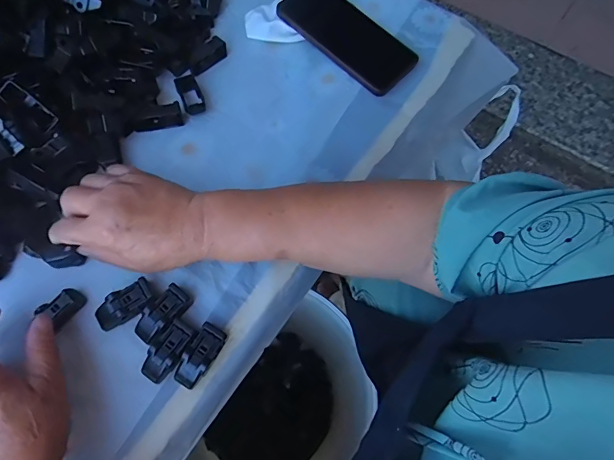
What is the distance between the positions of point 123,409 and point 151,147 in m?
0.242

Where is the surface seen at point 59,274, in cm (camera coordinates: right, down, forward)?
(-21.8, 3.9, 34.8)

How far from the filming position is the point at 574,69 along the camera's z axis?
1.157 metres

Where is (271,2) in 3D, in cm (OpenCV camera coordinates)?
(-4.3, -27.5, 47.9)

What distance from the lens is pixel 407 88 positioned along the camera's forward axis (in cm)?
45.9

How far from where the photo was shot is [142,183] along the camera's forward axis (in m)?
0.324

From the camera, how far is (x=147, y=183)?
12.80 inches

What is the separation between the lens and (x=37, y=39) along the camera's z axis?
1.181ft

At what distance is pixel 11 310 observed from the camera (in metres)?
0.332

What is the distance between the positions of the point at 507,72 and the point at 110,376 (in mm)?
591

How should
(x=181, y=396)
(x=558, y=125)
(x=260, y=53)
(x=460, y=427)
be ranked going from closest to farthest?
(x=460, y=427), (x=181, y=396), (x=260, y=53), (x=558, y=125)

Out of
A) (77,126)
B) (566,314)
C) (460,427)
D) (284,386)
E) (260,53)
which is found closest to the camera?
(566,314)

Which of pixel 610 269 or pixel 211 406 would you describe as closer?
pixel 610 269

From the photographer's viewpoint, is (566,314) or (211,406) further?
(211,406)

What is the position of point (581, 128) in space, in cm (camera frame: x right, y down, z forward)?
(69.7, -26.0, 107.6)

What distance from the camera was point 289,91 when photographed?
1.470 feet

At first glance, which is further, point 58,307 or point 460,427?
point 58,307

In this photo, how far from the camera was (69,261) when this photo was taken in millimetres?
343

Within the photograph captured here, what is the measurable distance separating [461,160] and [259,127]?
48.6 cm

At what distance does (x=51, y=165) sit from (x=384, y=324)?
1.206 ft

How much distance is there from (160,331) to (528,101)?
1112mm

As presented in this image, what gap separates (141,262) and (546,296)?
0.896ft

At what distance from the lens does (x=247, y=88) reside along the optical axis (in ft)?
1.462
